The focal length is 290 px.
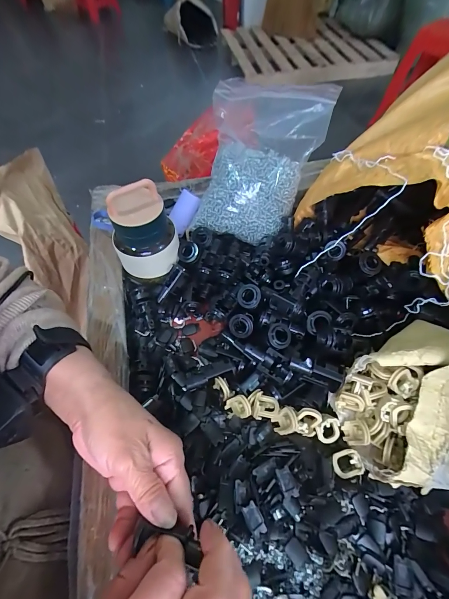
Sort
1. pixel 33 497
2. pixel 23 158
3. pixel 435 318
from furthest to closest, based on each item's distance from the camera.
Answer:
pixel 23 158 > pixel 435 318 > pixel 33 497

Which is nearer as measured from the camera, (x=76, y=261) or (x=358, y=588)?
(x=358, y=588)

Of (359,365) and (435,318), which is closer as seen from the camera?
(359,365)

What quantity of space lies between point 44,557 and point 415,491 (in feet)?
1.065

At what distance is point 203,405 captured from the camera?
0.951 ft

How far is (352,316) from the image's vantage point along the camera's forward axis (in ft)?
0.960

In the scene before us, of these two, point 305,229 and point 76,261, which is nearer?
point 305,229

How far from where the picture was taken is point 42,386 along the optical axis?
0.774 feet

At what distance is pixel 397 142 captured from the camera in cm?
31.4

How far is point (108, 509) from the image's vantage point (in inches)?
9.76

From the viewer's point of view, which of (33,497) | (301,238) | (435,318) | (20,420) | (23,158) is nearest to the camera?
(20,420)

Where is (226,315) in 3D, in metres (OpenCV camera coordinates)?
(0.002, 0.018, 0.327)

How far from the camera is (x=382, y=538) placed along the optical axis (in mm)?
236

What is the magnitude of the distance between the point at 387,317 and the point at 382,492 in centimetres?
18.5

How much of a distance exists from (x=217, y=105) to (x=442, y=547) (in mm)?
497

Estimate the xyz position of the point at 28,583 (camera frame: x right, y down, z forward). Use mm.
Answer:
(-157, 227, 229)

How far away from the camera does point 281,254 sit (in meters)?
0.359

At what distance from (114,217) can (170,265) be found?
0.086m

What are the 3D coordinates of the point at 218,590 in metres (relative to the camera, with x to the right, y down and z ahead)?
(-0.003, 0.148, 0.145)

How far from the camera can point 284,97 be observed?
0.347 metres

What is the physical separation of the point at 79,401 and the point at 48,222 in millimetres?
700

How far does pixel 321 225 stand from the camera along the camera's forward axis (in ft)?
1.257

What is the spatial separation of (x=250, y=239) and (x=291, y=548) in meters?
0.331
